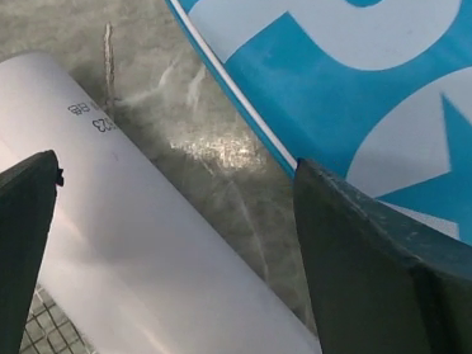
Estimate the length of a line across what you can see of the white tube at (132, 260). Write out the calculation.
Real size ≈ 6.1 cm
Endpoints: (70, 317), (191, 207)
Size in the image = √((191 - 70)² + (317 - 207)²) = 164 px
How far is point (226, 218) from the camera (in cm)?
23.0
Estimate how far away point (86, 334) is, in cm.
18.6
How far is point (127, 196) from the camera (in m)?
0.183
